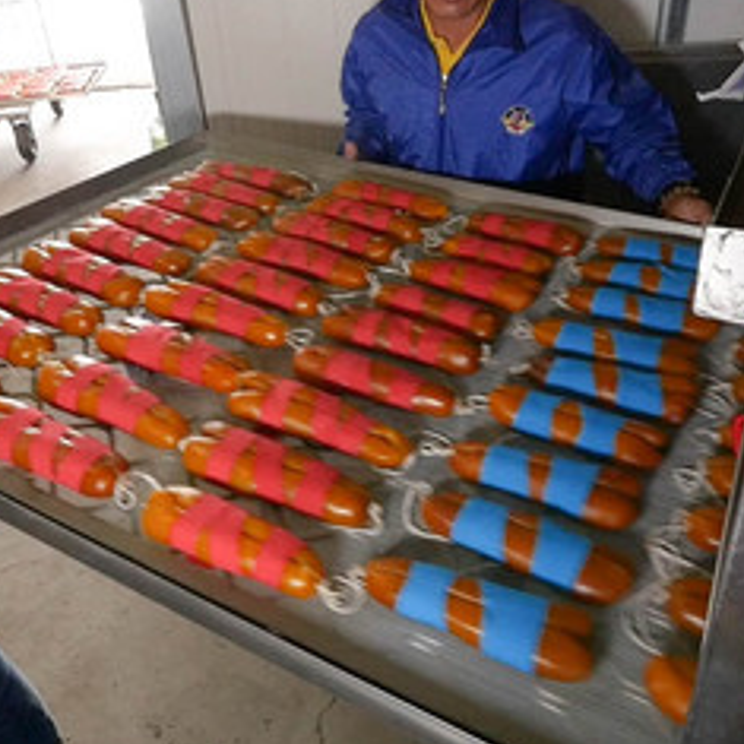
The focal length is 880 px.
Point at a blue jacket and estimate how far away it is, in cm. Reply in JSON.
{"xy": [508, 99], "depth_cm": 152.0}
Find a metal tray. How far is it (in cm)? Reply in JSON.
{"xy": [311, 641], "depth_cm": 82.6}
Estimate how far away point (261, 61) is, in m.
2.088
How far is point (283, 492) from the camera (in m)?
0.942
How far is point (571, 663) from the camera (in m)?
0.769
